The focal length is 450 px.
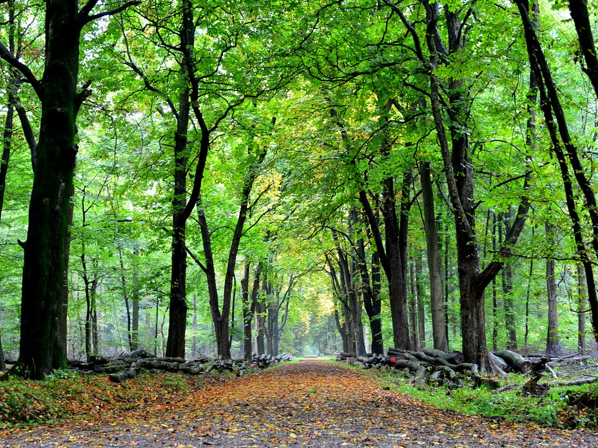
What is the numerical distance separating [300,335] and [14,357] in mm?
46708

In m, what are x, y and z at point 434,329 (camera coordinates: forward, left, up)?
(13.56, -4.02, -3.15)

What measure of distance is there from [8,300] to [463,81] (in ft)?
83.3

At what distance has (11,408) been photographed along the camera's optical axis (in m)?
5.70

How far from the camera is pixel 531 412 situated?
5.77 m

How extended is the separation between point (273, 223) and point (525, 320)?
14169 mm

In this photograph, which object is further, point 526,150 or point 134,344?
point 134,344

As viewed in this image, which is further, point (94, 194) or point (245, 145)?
point (94, 194)

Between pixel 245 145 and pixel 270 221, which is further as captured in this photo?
pixel 270 221

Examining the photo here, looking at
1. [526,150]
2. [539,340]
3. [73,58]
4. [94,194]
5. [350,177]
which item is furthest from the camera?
[539,340]

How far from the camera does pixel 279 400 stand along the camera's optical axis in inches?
307

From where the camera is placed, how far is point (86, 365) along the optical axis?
10.0 m

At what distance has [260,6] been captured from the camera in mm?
8426

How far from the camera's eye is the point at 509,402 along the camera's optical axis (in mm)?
6225

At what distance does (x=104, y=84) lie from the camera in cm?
1103

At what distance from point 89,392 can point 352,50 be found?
304 inches

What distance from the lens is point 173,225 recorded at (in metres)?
12.3

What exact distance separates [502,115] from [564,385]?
456cm

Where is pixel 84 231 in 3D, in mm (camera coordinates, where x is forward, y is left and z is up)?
(13960, 6836, -232)

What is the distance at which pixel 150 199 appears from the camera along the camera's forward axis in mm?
12366

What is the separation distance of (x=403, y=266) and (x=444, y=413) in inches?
324

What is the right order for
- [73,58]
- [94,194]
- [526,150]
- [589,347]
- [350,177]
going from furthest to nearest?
[589,347]
[94,194]
[350,177]
[73,58]
[526,150]

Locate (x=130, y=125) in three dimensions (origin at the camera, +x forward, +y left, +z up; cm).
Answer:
(1343, 514, 302)
